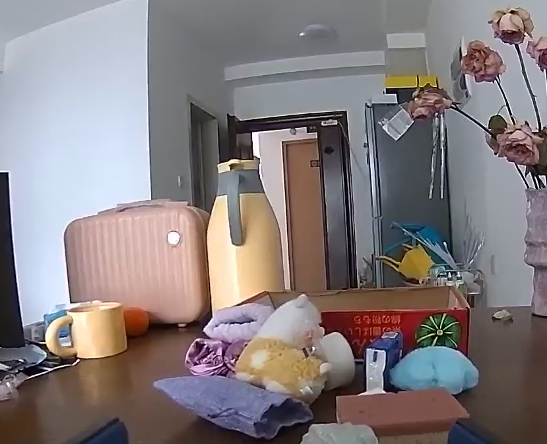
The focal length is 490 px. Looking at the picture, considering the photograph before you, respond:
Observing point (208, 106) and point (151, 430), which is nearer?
point (151, 430)

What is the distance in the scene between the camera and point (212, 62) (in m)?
4.745

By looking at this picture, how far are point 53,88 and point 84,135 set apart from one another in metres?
0.521

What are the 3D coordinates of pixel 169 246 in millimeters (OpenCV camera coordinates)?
(-201, 45, 941)

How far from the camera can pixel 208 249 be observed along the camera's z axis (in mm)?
919

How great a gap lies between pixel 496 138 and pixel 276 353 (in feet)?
1.917

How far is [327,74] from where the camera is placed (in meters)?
5.039

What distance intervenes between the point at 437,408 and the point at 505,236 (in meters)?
1.764

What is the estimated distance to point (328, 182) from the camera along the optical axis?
17.408 ft

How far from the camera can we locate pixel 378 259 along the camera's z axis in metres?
3.411

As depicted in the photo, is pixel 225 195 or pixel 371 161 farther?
pixel 371 161

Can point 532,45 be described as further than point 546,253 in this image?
No

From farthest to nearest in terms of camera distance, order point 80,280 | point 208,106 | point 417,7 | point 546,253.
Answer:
point 208,106 > point 417,7 > point 80,280 > point 546,253

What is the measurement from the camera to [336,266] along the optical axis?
5.266m

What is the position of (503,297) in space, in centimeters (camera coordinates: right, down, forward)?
(99.2, 30.0, 193.8)

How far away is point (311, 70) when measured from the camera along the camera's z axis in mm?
4956

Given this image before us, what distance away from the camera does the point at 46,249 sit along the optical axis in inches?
133.60

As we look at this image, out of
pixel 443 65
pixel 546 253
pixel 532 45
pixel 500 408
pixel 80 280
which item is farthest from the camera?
pixel 443 65

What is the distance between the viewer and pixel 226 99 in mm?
5145

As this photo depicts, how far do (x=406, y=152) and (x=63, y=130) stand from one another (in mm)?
2483

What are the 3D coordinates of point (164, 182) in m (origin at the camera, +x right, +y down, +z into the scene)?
(-0.785, -0.297, 3.508)

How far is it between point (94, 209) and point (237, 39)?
6.970 feet

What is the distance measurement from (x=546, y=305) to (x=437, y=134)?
2.740 m
